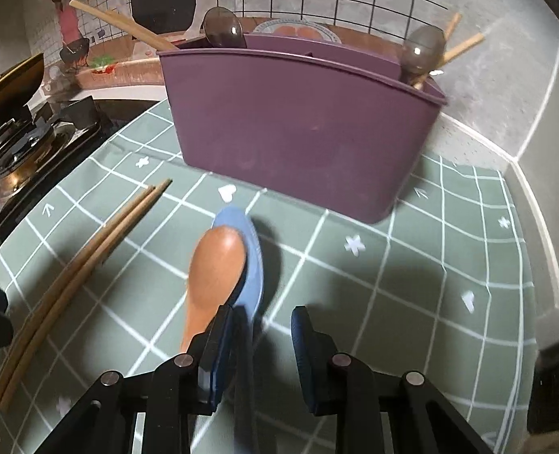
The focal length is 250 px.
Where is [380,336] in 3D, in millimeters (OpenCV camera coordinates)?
(59, 62, 125)

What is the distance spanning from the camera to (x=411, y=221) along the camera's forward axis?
185 millimetres

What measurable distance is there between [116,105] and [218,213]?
325mm

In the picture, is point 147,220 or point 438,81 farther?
point 438,81

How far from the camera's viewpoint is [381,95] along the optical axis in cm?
10.7

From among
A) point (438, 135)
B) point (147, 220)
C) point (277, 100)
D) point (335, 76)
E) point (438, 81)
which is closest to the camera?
point (335, 76)

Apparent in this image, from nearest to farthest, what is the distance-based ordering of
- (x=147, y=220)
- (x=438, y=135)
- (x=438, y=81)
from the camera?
1. (x=147, y=220)
2. (x=438, y=81)
3. (x=438, y=135)

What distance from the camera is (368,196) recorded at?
0.521 ft

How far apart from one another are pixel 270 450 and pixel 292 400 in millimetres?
29

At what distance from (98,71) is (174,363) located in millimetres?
651

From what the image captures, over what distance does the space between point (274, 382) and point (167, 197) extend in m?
0.15

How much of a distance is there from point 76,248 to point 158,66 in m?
0.36

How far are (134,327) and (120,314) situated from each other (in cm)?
1.4

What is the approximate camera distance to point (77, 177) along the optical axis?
0.19 metres

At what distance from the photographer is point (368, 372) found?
6.8 centimetres

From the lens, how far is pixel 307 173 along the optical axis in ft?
0.54

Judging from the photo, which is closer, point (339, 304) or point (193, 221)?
point (339, 304)

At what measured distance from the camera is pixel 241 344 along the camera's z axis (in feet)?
0.36

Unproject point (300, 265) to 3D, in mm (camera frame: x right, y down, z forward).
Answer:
(13, 23, 151)

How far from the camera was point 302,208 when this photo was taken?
17.9 cm

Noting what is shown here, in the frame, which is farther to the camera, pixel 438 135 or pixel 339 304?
pixel 438 135

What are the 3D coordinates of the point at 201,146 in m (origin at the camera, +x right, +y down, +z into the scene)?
(-0.061, -0.065, 0.183)

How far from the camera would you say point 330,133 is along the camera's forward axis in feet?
0.45
